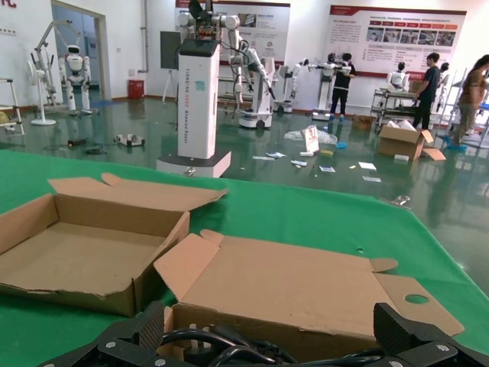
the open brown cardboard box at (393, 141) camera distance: 173 inches
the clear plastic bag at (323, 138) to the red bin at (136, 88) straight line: 172 inches
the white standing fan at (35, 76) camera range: 185 inches
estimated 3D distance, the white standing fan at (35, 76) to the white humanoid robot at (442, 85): 278 inches
